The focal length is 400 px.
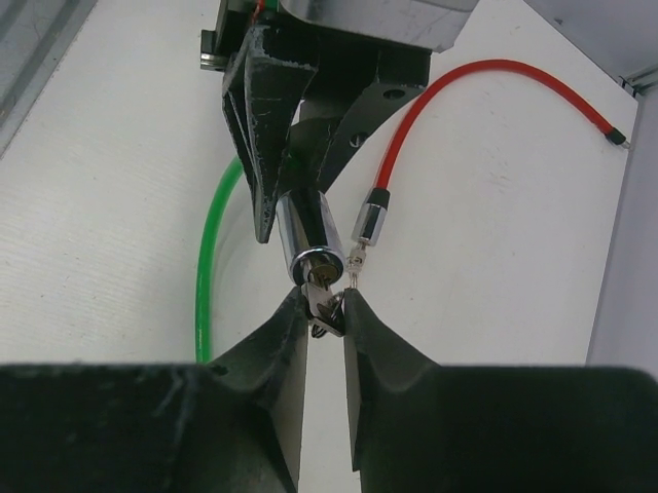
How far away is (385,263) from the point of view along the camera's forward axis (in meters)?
0.440

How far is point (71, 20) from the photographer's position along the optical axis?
34.0 centimetres

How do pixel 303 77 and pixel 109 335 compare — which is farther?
pixel 109 335

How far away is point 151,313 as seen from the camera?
34.5 cm

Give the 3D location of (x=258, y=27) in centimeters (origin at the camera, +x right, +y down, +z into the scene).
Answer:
(-2.1, -6.6, 11.8)

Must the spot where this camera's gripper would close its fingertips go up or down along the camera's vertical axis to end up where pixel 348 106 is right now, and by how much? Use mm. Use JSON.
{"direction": "up", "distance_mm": 72}

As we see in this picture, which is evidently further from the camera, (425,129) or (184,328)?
(425,129)

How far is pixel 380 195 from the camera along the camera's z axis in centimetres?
41.9

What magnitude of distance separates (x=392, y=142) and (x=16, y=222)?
0.357m

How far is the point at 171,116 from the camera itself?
0.363 meters

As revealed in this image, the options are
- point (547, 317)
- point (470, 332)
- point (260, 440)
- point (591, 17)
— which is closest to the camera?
point (260, 440)

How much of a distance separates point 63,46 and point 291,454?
396 mm

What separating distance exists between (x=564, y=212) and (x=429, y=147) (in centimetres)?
24.1

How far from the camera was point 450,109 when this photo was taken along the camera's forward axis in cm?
49.3

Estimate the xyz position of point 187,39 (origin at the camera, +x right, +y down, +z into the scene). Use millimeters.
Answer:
(-135, -198, 374)

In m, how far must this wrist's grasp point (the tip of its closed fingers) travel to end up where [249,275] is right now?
0.243

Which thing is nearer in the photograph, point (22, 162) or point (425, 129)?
point (22, 162)

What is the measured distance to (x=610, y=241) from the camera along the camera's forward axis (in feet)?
1.957

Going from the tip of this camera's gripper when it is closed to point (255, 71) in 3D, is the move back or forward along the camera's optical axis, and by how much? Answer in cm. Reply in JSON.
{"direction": "back", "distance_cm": 2.3}

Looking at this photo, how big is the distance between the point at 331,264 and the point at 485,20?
0.536m

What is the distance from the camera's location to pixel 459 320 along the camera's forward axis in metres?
0.473

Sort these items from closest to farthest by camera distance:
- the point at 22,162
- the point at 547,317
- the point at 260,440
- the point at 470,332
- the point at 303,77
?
the point at 260,440
the point at 303,77
the point at 22,162
the point at 470,332
the point at 547,317

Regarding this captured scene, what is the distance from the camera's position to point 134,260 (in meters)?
0.343

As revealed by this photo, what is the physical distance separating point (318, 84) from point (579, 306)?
1.790 ft

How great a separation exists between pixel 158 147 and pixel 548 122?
0.513 m

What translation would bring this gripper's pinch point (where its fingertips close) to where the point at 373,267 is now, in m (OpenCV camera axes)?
(0.048, 0.002, 0.285)

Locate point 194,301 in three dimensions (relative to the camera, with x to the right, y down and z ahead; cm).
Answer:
(-12.2, 4.7, 36.0)
